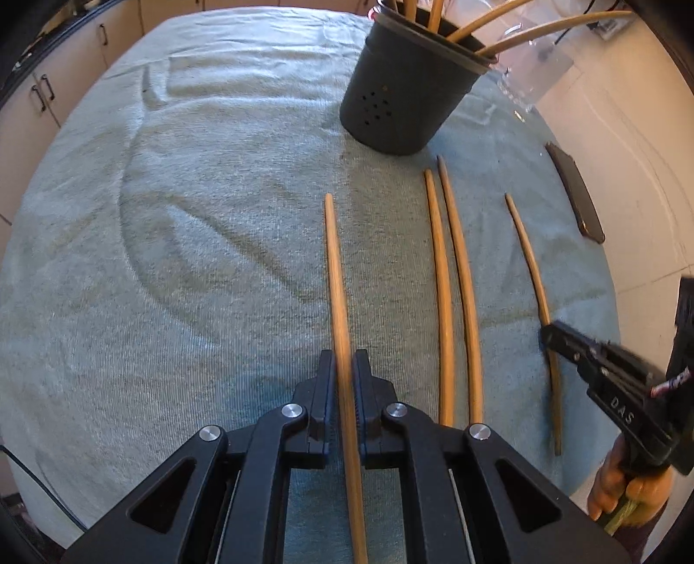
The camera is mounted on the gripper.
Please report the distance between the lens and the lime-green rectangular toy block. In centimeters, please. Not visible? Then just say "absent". absent
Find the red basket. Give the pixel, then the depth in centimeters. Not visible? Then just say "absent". absent
